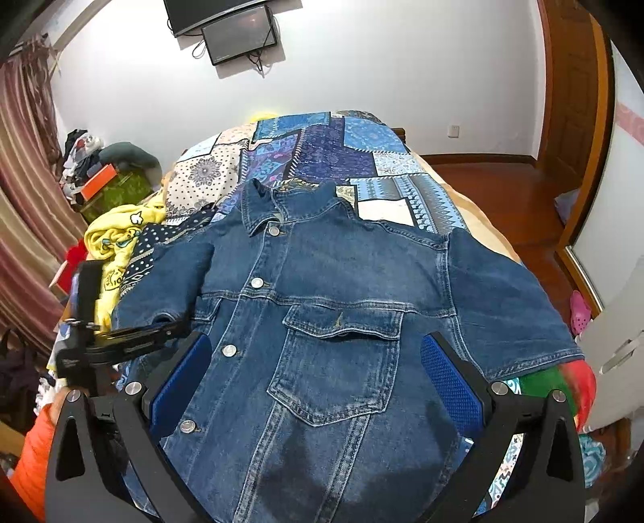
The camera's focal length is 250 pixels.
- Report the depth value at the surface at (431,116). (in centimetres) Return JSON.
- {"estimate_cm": 129.2}
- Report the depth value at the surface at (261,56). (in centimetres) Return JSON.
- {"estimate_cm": 102.9}
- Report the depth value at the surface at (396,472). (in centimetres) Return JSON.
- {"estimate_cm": 12.6}
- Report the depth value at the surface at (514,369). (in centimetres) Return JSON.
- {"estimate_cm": 17.6}
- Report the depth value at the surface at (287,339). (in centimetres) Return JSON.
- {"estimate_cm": 26.3}
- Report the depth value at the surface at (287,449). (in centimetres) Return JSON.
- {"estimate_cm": 15.2}
